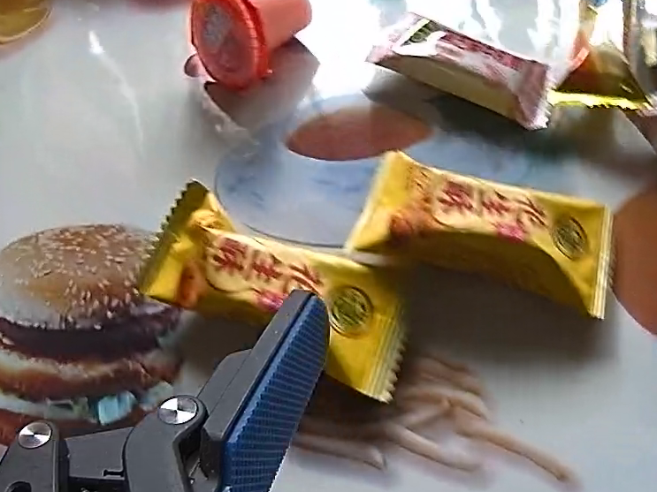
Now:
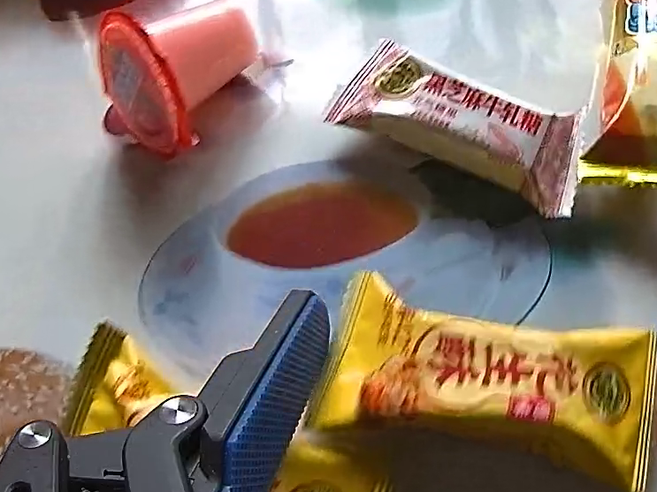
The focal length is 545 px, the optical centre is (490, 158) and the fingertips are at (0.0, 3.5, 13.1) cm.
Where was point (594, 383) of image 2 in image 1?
[560, 230]
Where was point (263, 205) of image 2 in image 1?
[314, 121]
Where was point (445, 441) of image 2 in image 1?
[448, 276]
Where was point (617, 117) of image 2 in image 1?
[580, 63]
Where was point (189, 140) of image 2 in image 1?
[265, 72]
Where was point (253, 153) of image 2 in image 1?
[306, 88]
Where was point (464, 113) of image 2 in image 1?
[468, 55]
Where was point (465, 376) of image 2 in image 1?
[464, 208]
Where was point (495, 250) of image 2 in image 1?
[488, 152]
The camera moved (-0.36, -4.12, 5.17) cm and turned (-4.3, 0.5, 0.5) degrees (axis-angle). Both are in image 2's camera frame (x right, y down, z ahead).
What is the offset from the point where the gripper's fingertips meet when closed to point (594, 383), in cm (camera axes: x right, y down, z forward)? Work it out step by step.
Same point in image 1: (560, 230)
Lens distortion: too large to triangulate
Estimated depth ≈ 11.1 cm
Right of the camera ≈ 2.3 cm
Down from the camera ≈ 5.0 cm
From the fingertips = (right, down, depth) - fingertips = (2.3, 5.0, 11.1) - (0.0, 3.5, 13.1) = (2.3, 1.5, -2.0) cm
Would closing now pinch that exact spot? maybe
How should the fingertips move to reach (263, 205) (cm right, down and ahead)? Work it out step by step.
Same point in image 1: (314, 121)
Lens distortion: significant, but it mostly cancels in the depth
Corrected for the turn = (314, 121) rotated by (4.3, -0.5, -0.5) degrees = (307, 81)
Parallax in y = 81 - 205 = -124 px
Pixels from centre = 81 - 158 = -77 px
Depth = (focal length × move down - pixels from centre × move ahead) / parallax = (545 × (-4.12) - (-77) × 5.17) / (-124) = (-2245.4 - (-398.09)) / (-124) = -1847.31 / (-124) = 14.9 cm
Right of the camera ≈ -6.6 cm
Down from the camera ≈ 1.4 cm
From the fingertips = (right, down, depth) - fingertips = (-6.6, 1.4, 14.9) - (0.0, 3.5, 13.1) = (-6.6, -2.1, 1.8) cm
Would closing now pinch that exact spot? no
